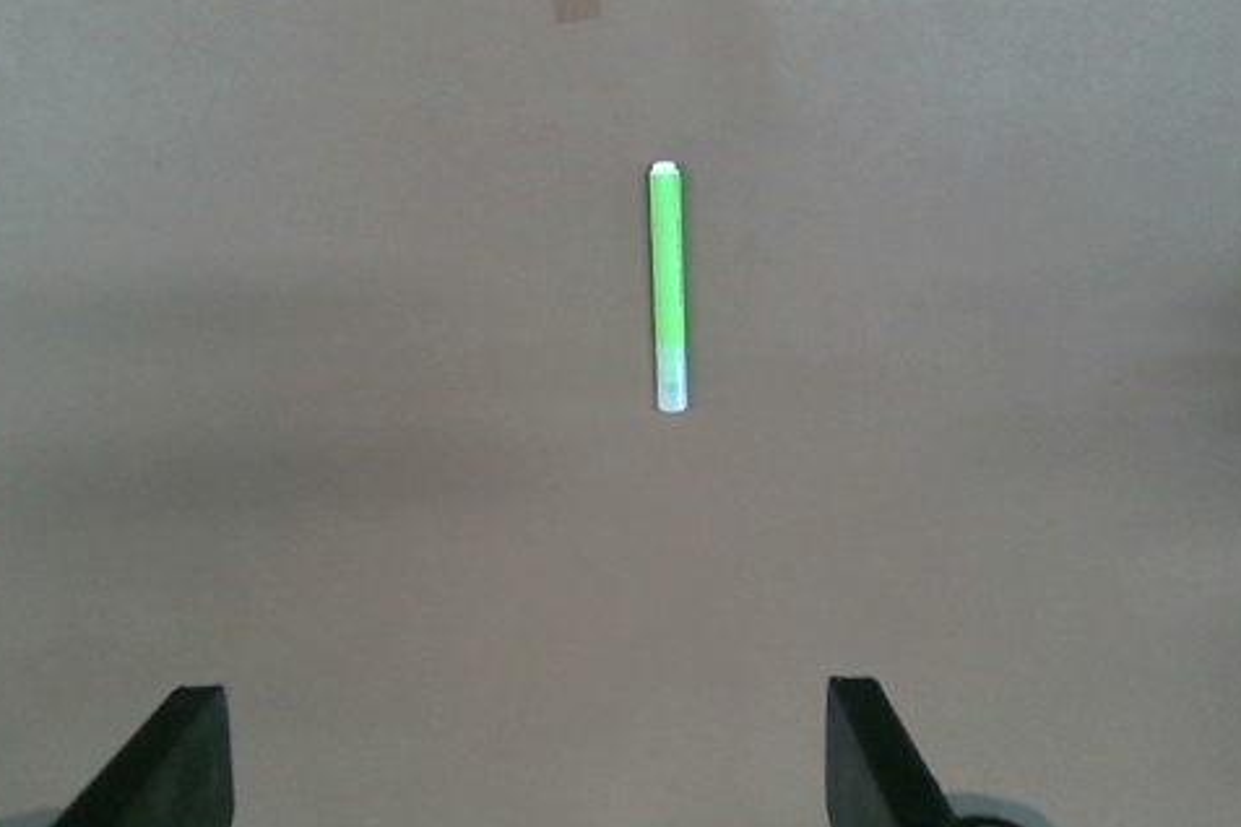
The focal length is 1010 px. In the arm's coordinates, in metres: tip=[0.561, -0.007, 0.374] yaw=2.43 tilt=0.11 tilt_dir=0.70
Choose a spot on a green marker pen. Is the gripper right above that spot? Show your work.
Green marker pen: pixel (667, 287)
Going straight down, the gripper lands at: (589, 295)
Gap right in the picture ≈ 0.041 m
Gap up in the picture ≈ 0.004 m
Picture right, in the arm's axes = (cos(yaw), sin(yaw)) = (cos(2.43), sin(2.43)) = (-0.757, 0.653)
Picture up, in the arm's axes = (-sin(yaw), cos(yaw)) = (-0.653, -0.757)
Move = gap right × picture right + gap up × picture up = 0.041 × (-0.757, 0.653) + 0.004 × (-0.653, -0.757) = (-0.034, 0.024) m
Goal = tip + move = (0.561, -0.007) + (-0.034, 0.024) = (0.527, 0.017) m
Distance to move = √((-0.034)² + 0.024²) = 0.042 m
Lined up (within 0.02 m)? 0.042 ≥ 0.02, so no
